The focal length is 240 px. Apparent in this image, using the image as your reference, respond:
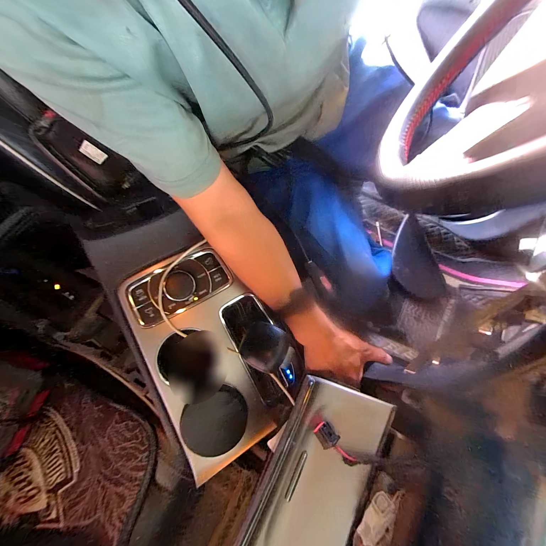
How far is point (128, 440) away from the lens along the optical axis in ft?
1.239

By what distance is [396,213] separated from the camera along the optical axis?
2.790ft

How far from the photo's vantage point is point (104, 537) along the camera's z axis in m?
0.347

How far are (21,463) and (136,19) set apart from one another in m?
0.652

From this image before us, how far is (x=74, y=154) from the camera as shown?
1.120 ft

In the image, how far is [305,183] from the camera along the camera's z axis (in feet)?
1.442

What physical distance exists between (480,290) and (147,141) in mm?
992

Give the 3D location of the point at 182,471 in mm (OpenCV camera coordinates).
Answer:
(-148, 324, 386)

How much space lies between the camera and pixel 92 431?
393mm

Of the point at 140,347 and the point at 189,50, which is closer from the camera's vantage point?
the point at 189,50

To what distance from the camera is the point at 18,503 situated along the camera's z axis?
384 mm

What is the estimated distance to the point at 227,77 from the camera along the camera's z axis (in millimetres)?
225

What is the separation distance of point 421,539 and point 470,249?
0.818 m

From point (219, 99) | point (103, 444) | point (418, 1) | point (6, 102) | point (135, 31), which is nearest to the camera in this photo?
point (135, 31)

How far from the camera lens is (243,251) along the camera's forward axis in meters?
0.313

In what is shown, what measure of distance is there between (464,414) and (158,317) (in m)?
0.402

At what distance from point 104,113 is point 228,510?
0.851 meters

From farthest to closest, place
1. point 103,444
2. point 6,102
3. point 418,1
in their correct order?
point 418,1, point 103,444, point 6,102

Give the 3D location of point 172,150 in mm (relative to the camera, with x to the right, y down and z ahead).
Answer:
(-97, -118, 227)

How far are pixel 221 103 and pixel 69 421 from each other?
563mm

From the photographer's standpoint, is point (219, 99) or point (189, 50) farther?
point (219, 99)

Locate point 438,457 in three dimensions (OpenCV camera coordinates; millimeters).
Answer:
(196, 218, 279)

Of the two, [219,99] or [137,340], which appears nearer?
[219,99]
